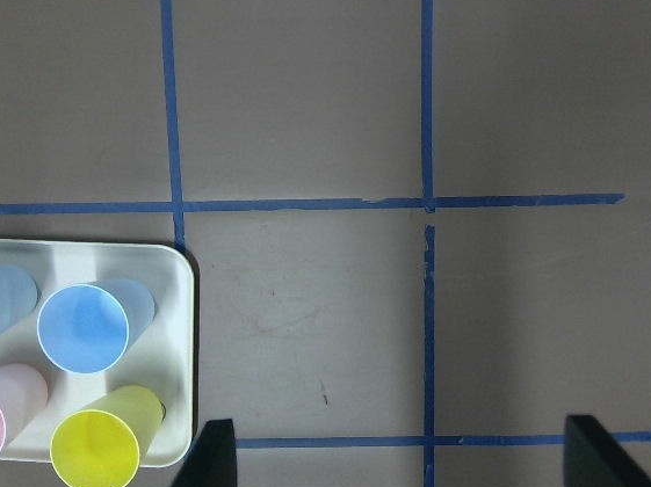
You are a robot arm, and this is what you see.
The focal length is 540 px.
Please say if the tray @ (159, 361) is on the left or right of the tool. Left
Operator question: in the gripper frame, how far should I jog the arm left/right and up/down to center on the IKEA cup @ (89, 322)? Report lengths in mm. 263 millimetres left / 63 millimetres down
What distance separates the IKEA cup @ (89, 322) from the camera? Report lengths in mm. 503 millimetres
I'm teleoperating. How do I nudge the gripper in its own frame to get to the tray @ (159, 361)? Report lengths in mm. 208 millimetres left / 108 millimetres down / 359 millimetres forward
